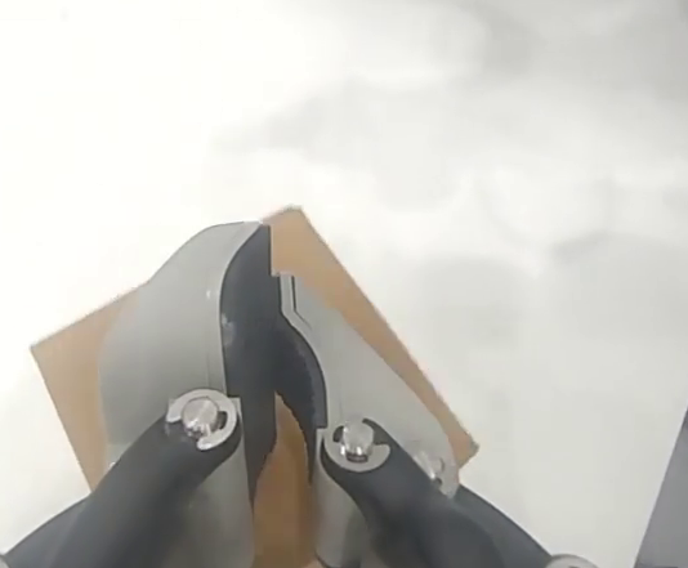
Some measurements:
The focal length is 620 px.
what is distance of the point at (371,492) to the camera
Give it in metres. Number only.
0.083
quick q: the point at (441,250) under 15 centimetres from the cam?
No
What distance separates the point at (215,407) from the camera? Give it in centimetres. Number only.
8.5
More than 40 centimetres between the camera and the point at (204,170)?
No
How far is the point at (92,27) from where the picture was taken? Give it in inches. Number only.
12.5
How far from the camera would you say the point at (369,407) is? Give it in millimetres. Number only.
100
